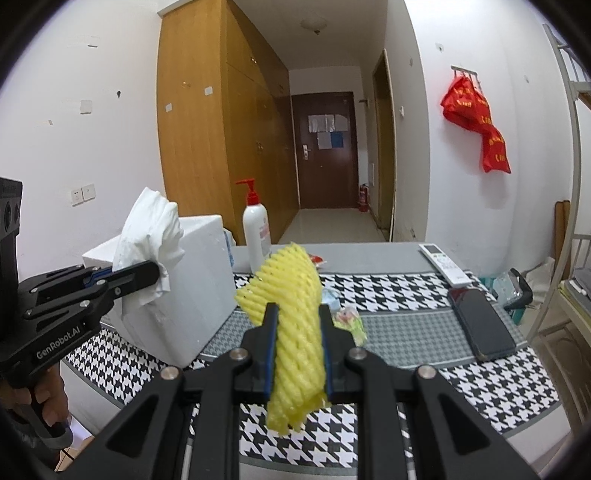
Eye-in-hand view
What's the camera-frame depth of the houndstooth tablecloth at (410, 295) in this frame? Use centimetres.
around 36.6cm
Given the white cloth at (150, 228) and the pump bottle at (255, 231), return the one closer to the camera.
the white cloth
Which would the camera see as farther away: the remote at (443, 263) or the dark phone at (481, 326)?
the remote
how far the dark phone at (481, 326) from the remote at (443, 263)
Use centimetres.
around 19.3cm
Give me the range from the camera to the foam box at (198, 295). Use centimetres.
around 28.5cm
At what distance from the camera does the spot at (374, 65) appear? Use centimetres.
around 204.8cm
